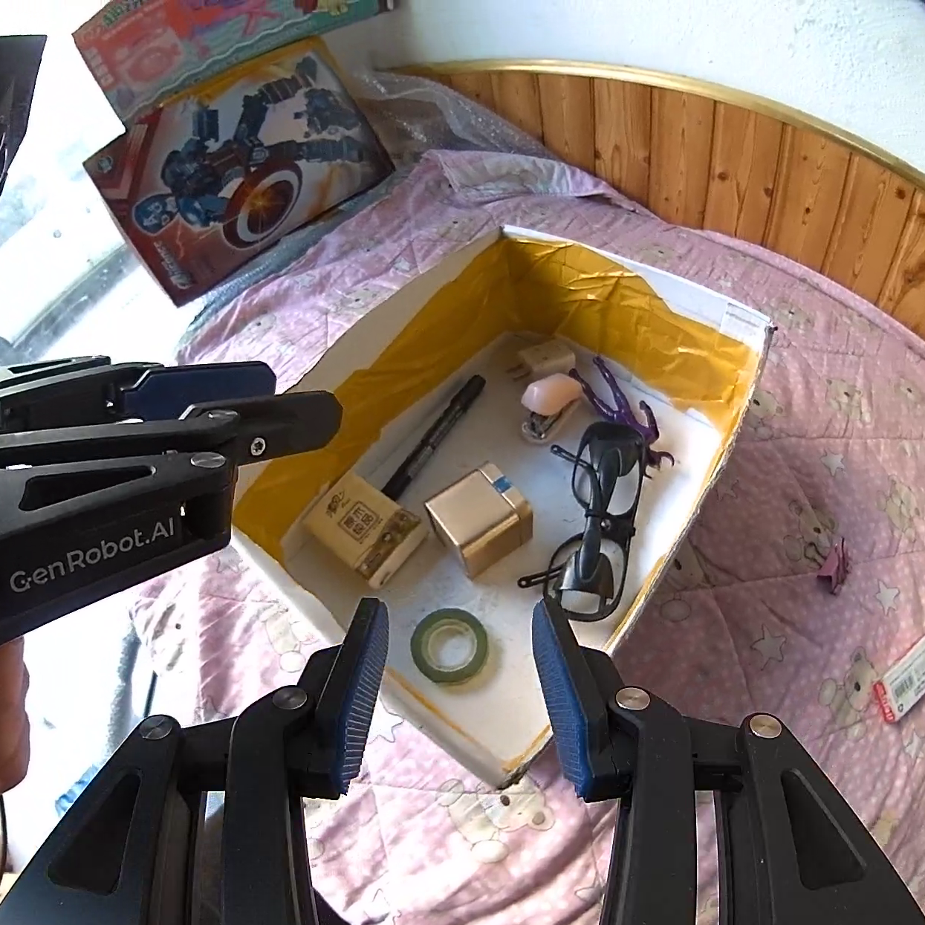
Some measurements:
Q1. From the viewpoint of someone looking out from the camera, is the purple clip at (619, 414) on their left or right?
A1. Right.

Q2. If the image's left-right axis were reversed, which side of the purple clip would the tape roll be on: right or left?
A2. Right.

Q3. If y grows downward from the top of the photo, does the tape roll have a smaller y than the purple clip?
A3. No.

